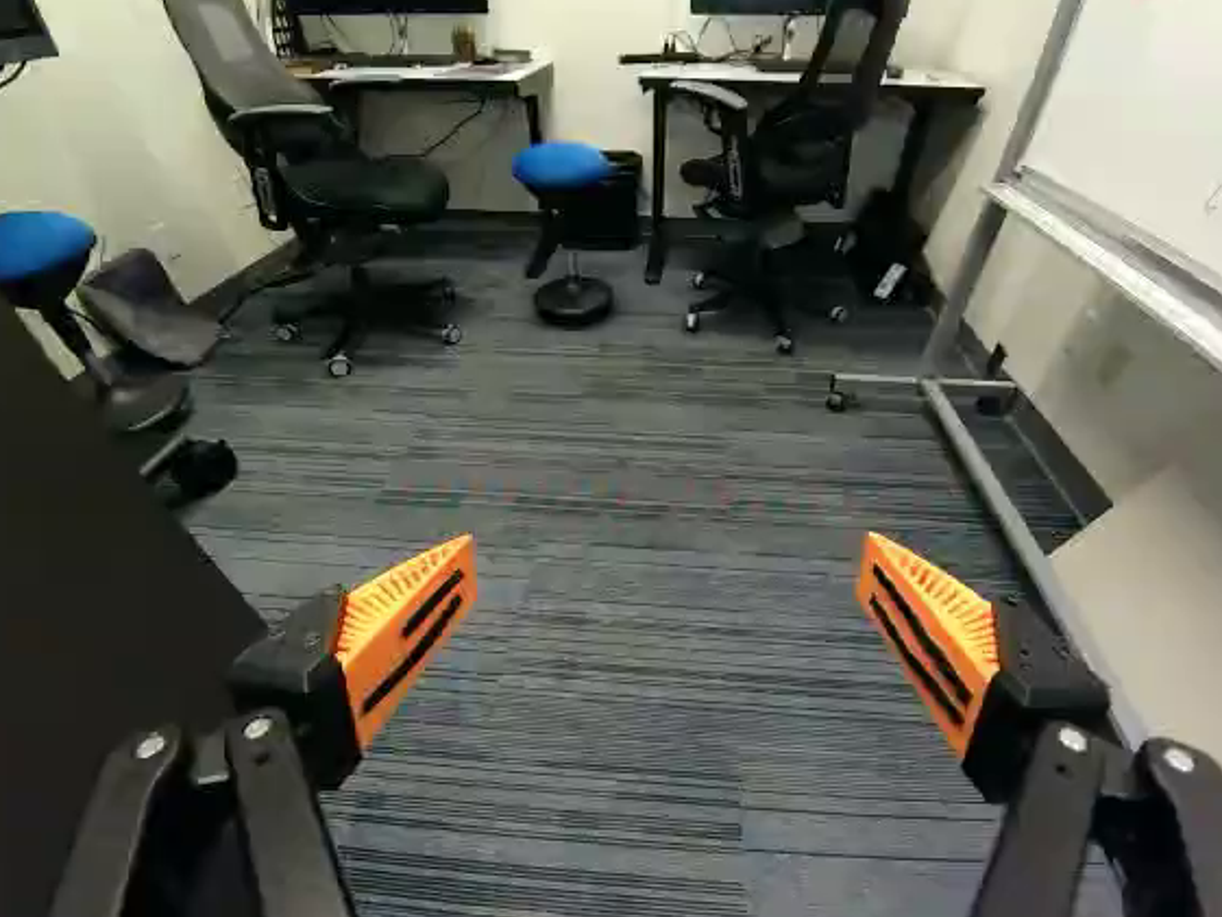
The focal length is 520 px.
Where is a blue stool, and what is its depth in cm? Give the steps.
Position in the image: (558, 170)
Edge pixels: (564, 142), (564, 325)
Apparent size = 325 - 142 = 183 px
Real size ~ 61.5 cm
Depth = focal length * real size / apparent size = 520 * 61.5 / 183 = 174.8 cm
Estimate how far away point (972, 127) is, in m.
1.904
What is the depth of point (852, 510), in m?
1.332
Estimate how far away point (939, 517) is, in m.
1.319
